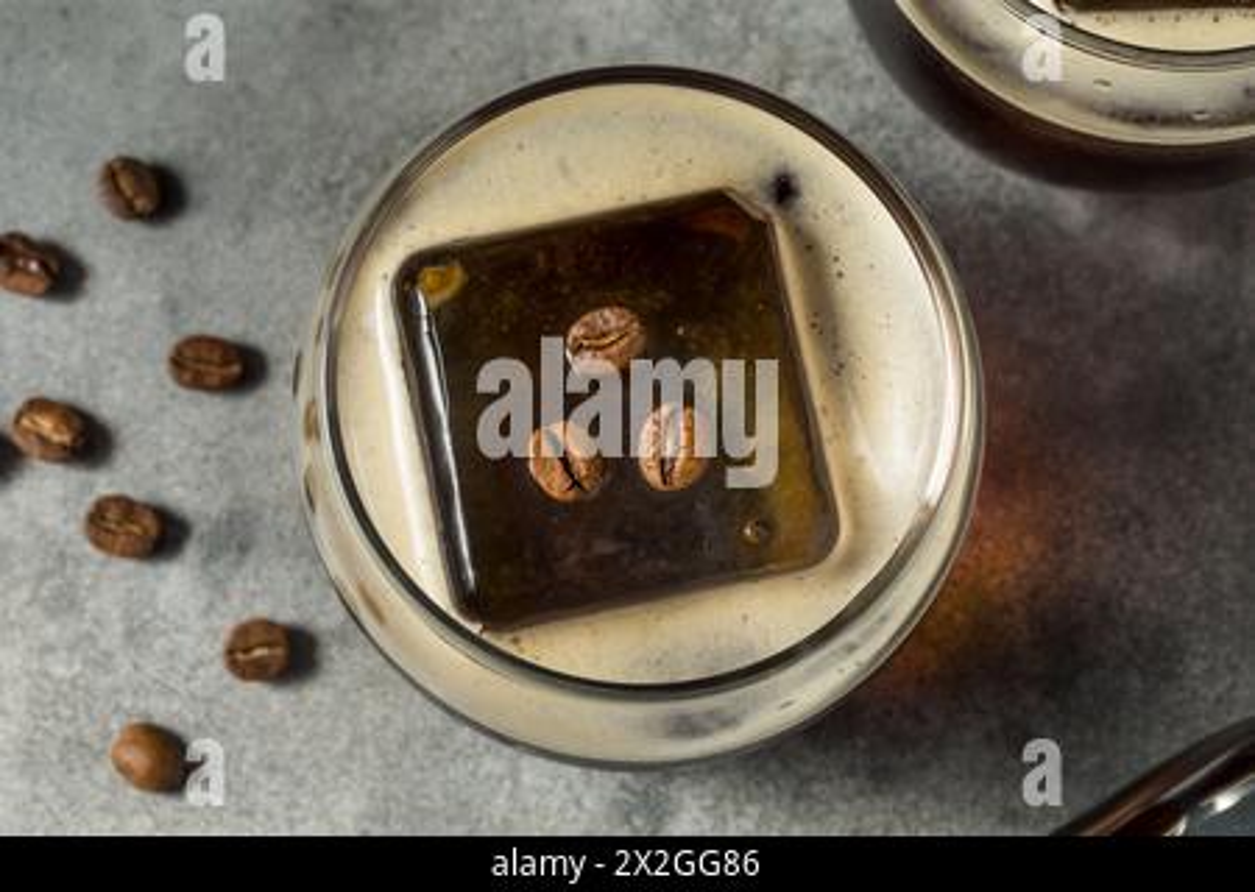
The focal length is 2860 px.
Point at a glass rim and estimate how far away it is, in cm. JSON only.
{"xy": [946, 450], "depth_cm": 36.9}
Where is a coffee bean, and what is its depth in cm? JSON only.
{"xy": [670, 450], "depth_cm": 35.5}
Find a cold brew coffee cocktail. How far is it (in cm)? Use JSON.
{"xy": [637, 416], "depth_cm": 36.1}
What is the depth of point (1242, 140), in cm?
39.0
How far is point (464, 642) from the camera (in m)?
0.36
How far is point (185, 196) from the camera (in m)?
0.41
